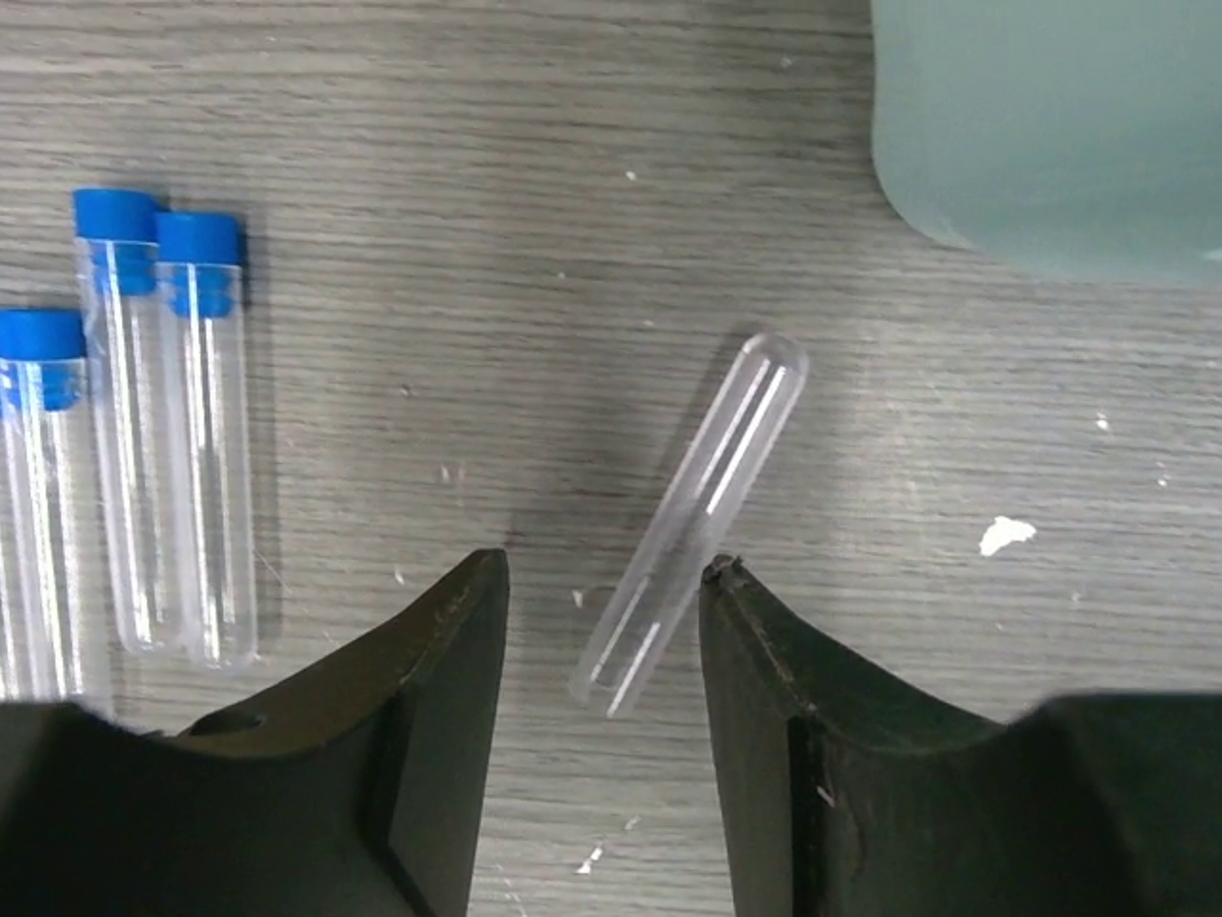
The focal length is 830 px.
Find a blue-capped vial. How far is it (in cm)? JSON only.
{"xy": [201, 239], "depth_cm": 13.7}
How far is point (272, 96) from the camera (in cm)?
14.2
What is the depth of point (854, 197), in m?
0.146
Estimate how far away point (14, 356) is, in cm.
13.8
